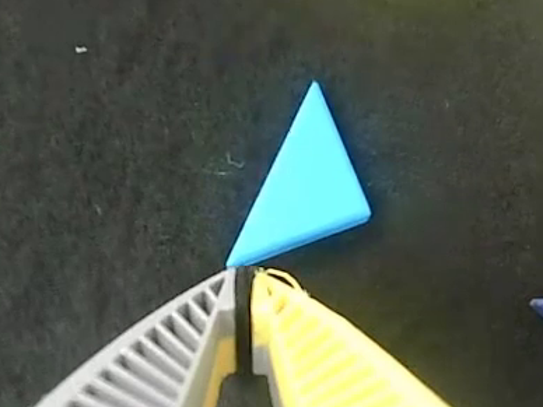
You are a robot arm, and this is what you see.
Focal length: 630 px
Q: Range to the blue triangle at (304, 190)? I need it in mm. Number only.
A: 140
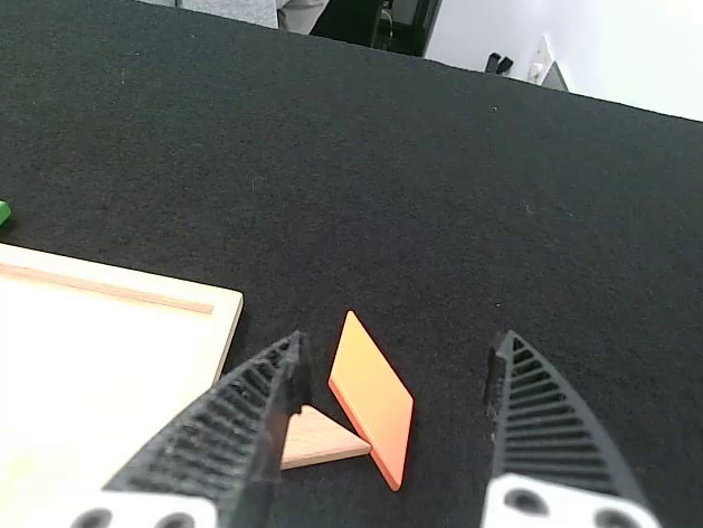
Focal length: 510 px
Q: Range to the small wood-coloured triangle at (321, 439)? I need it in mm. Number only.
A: 182
